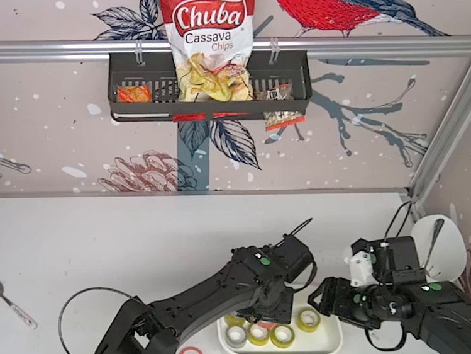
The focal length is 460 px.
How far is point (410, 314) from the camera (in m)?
0.610
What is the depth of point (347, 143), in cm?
118.5
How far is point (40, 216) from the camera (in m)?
1.210
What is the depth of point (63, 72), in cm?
102.0
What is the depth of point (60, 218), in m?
1.206
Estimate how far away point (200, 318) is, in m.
0.626
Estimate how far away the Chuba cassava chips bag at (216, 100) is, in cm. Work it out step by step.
Edge pixels: (178, 102), (253, 97)
Actual size ≈ 14.5 cm
Apparent size = sqrt((253 - 178)^2 + (102 - 97)^2) = 75 px
Depth = focal length * actual size / apparent size = 460 * 14.5 / 75 = 88.9 cm
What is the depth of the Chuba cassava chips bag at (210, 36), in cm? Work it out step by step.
Edge pixels: (167, 36), (253, 36)
Actual size ≈ 15.9 cm
Apparent size = 253 - 167 = 86 px
Depth = focal length * actual size / apparent size = 460 * 15.9 / 86 = 85.0 cm
